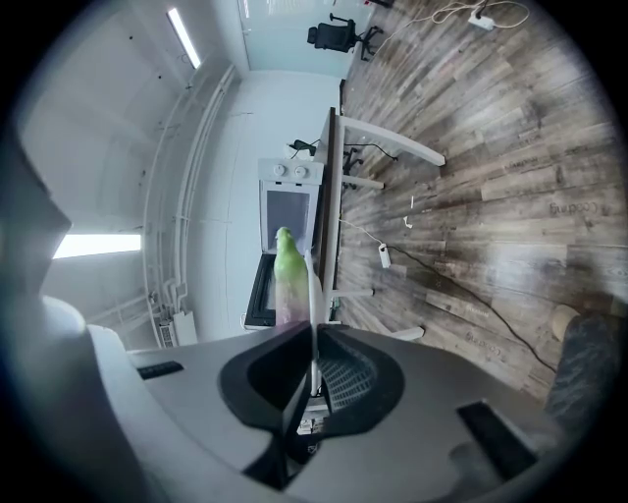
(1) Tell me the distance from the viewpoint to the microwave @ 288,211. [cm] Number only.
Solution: 64.8
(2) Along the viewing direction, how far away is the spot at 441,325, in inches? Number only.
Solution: 26.1
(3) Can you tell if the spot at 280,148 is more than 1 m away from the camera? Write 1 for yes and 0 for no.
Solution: 1
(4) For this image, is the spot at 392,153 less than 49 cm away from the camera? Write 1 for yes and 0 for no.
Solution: 0
